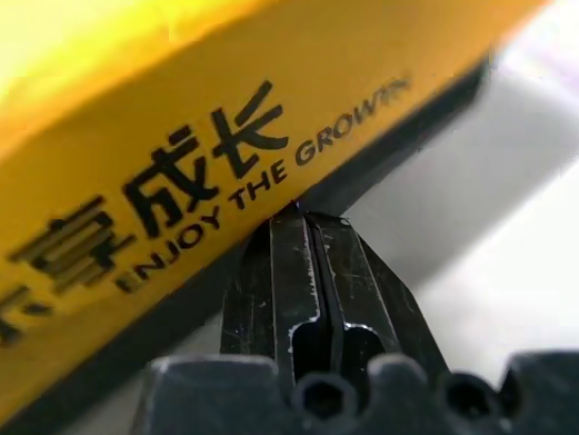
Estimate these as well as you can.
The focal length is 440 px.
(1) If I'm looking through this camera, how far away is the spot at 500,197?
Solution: 5.1 inches
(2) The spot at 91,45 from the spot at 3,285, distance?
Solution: 1.5 inches
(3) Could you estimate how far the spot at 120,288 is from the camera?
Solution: 2.8 inches
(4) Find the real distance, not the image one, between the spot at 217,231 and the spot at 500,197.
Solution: 3.6 inches
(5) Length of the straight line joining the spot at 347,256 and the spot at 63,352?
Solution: 2.0 inches
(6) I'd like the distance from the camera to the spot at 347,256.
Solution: 3.0 inches
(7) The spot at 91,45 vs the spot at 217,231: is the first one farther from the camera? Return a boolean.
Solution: false
